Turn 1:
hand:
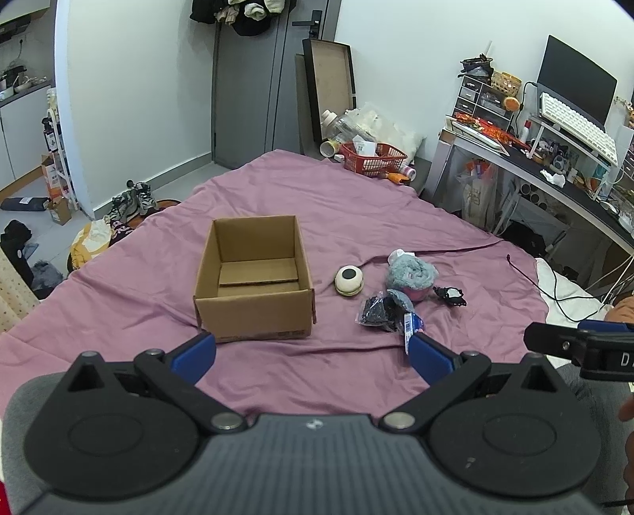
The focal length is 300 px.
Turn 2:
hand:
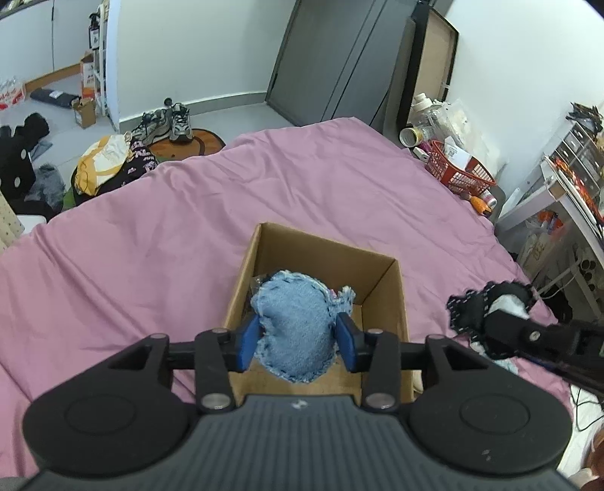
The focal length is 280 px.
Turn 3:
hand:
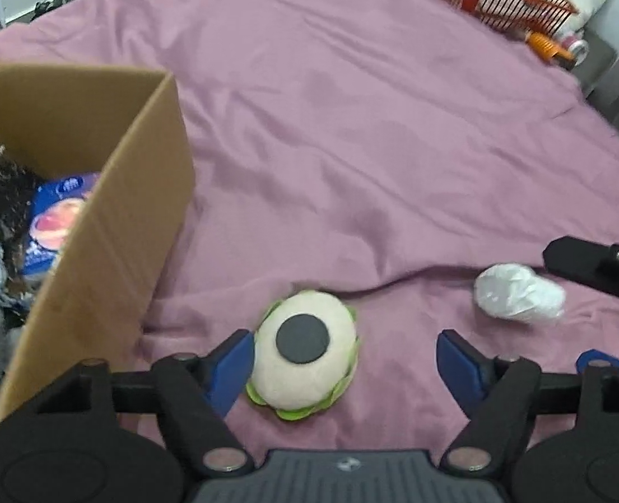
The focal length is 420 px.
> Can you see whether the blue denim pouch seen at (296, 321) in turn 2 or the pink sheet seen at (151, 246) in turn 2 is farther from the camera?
pink sheet
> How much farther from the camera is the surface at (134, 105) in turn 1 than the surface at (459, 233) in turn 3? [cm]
87.1
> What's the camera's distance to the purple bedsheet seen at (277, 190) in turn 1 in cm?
73.5
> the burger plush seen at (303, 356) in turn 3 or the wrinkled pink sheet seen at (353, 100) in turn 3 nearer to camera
burger plush
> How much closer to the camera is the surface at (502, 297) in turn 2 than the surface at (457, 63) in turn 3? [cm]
23.5
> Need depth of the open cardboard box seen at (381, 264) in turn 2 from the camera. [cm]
28.6
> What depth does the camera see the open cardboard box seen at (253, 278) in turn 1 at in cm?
50.9
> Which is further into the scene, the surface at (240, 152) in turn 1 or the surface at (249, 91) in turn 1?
surface at (240, 152) in turn 1
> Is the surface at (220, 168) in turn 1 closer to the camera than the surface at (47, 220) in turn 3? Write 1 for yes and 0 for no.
0
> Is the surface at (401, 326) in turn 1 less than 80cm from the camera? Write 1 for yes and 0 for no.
1
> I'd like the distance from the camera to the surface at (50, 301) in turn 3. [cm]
10.8
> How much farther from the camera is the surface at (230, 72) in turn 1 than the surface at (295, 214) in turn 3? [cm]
114.9
